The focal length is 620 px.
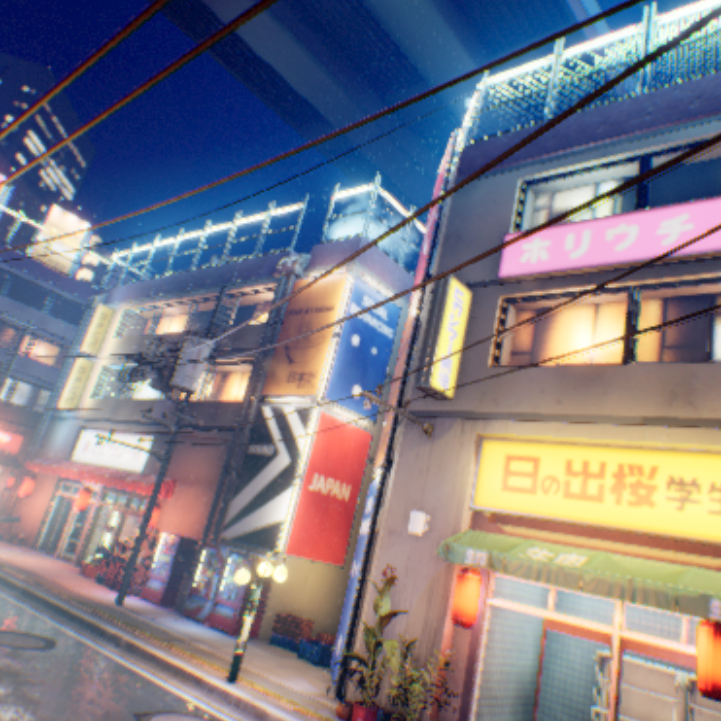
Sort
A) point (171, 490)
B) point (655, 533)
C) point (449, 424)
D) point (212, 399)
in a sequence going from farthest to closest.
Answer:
point (212, 399)
point (171, 490)
point (449, 424)
point (655, 533)

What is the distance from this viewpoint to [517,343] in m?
13.2

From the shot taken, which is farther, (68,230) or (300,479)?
(68,230)

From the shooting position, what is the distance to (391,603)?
1216 cm

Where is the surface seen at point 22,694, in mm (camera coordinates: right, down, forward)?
(-4847, 4782, 9420)

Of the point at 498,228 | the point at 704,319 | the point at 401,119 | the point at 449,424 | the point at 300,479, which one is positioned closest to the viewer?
the point at 704,319

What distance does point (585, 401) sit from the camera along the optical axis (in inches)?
436

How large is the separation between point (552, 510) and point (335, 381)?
33.3 feet

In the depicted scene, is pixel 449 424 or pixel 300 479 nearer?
pixel 449 424

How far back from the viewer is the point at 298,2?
28.5 m

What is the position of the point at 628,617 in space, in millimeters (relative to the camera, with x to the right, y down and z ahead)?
(5366, 5062, 12480)

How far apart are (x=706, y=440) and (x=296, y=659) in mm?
11088

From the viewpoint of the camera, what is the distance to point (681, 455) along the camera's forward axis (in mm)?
9850

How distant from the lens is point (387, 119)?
3345cm

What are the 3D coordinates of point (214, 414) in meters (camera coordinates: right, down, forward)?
(-5.20, 1.89, 22.77)

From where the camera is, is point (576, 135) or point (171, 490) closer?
point (576, 135)

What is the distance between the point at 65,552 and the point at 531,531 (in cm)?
2416

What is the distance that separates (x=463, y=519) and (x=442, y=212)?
8.61m

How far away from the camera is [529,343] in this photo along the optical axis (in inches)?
511

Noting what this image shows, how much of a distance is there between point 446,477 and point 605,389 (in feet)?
11.5

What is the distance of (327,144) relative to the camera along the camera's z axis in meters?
38.2

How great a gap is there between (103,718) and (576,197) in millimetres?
12873

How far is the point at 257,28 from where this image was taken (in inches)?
1122
